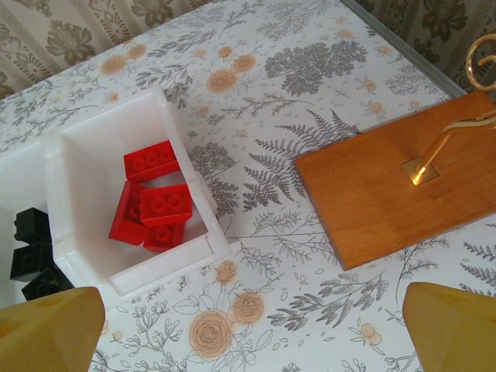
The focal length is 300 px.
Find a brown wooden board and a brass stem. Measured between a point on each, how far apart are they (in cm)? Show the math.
Brown wooden board: at (395, 186), depth ~ 28.6 cm
Brass stem: at (432, 150), depth ~ 25.3 cm
Offset across the image ~ 3.4 cm
Depth offset = 28.6 - 25.3 = 3.3 cm
Distance = sqrt(offset across the image**2 + depth offset**2) = sqrt(3.4**2 + 3.3**2) = 4.7 cm
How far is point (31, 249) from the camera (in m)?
0.308
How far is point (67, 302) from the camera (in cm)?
7.9
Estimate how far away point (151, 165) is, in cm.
33.6
